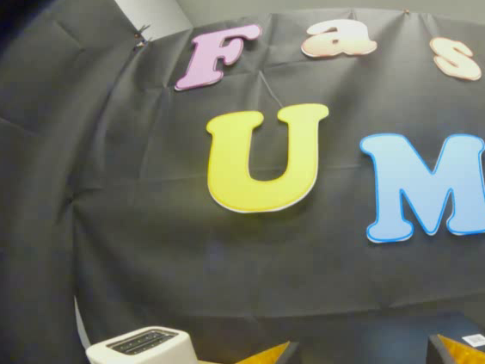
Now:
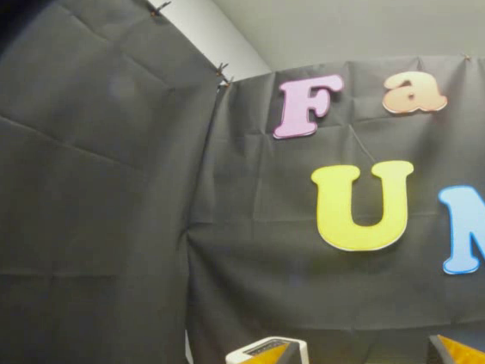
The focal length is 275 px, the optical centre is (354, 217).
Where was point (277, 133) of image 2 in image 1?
[179, 85]
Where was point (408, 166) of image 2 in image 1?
[322, 110]
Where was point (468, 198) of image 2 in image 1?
[397, 148]
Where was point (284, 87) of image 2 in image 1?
[197, 39]
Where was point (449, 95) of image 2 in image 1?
[380, 41]
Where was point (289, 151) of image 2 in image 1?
[188, 102]
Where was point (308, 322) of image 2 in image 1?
[200, 307]
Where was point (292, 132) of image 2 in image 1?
[195, 83]
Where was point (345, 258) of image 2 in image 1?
[244, 225]
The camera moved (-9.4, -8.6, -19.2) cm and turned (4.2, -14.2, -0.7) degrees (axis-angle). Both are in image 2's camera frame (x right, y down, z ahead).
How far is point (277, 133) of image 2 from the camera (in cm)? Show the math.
Same point in image 1: (179, 85)
Lens distortion: too large to triangulate
Depth by eye ≈ 112.2 cm
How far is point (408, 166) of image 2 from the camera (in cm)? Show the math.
Same point in image 1: (322, 110)
Lens distortion: too large to triangulate
Depth by eye ≈ 96.0 cm
